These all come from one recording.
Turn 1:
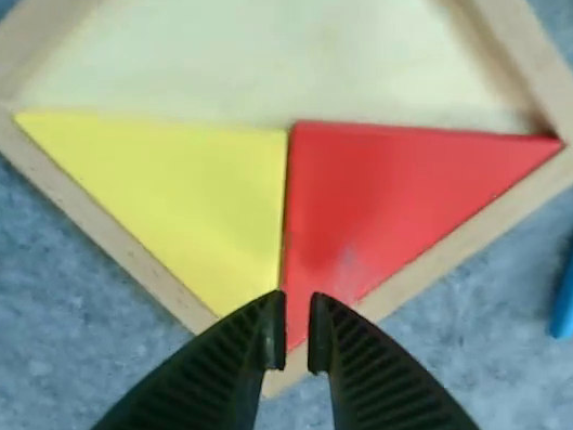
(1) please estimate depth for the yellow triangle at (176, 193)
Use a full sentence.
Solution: The yellow triangle at (176, 193) appears at a camera distance of 5.0 inches.
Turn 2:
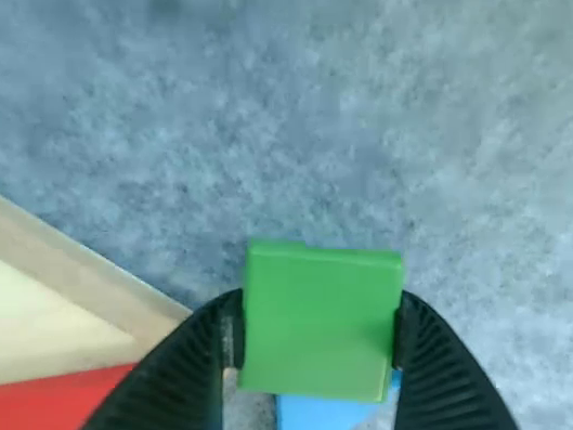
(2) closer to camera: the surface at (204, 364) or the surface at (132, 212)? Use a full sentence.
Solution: Of the two, the surface at (204, 364) and the surface at (132, 212), the one nearest the camera is the surface at (204, 364).
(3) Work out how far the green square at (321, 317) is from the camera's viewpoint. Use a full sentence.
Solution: The green square at (321, 317) has a depth from the camera of 4.3 inches.
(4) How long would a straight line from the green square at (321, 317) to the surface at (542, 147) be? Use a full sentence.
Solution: The distance separating the green square at (321, 317) and the surface at (542, 147) is roughly 2.6 inches.
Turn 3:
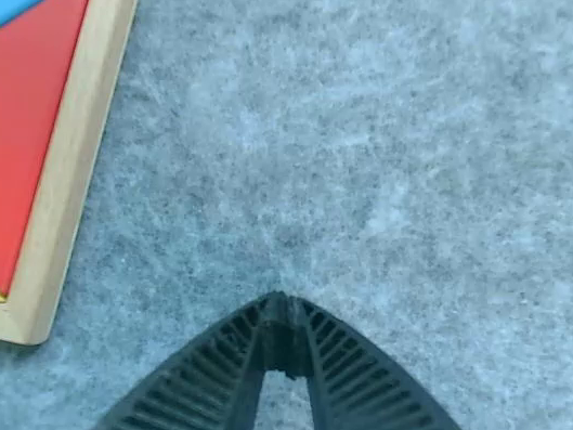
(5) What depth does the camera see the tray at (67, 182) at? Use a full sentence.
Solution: In this image, the depth of the tray at (67, 182) is roughly 5.5 inches.
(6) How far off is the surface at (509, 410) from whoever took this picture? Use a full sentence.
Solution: In camera coordinates, the surface at (509, 410) has a depth of 4.9 inches.
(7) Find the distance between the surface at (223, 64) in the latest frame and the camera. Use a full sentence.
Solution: The surface at (223, 64) in the latest frame lies at roughly 5.8 inches from the camera.
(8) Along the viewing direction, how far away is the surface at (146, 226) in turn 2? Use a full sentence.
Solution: The depth of the surface at (146, 226) in turn 2 is 5.0 inches.
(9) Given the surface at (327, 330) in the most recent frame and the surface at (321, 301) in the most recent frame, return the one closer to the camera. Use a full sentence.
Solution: The nearer to the camera, of the surface at (327, 330) in the most recent frame and the surface at (321, 301) in the most recent frame, is the surface at (327, 330) in the most recent frame.
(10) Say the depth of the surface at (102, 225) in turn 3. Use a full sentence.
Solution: The depth of the surface at (102, 225) in turn 3 is 5.7 inches.
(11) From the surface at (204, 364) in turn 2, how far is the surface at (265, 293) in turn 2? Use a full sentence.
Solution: The surface at (265, 293) in turn 2 lies at a distance from the surface at (204, 364) in turn 2 of about 0.8 inches.
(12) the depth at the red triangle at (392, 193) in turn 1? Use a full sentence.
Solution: In camera coordinates, the red triangle at (392, 193) in turn 1 has a depth of 4.9 inches.
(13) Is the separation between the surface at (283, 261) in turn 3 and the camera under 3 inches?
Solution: Nope
